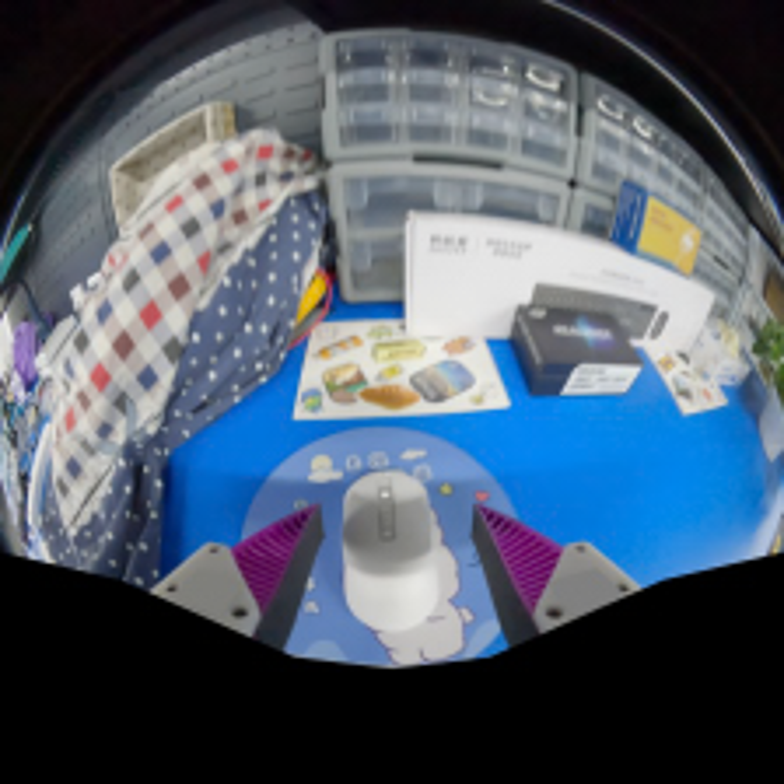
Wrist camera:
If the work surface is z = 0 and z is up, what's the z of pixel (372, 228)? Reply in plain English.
It's 0.113m up.
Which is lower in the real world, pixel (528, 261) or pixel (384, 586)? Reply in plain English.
It's pixel (384, 586).
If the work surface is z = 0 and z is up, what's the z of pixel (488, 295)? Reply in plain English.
It's 0.061m up.
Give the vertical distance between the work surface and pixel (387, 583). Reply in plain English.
Its height is 0.046m.
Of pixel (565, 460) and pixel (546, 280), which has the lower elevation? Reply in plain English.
It's pixel (565, 460).
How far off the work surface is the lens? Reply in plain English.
The camera is at 0.229m.
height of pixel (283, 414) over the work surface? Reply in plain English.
Its height is 0.000m.
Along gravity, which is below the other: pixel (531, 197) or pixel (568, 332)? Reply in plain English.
It's pixel (568, 332).
